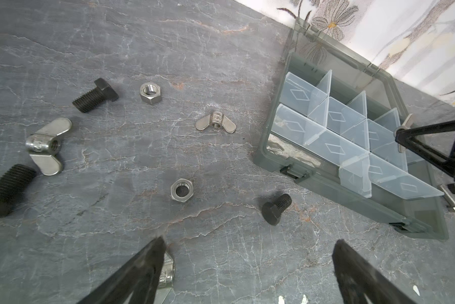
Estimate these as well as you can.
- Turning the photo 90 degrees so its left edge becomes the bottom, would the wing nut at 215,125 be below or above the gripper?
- below
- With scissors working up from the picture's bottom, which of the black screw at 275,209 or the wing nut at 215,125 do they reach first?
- the black screw
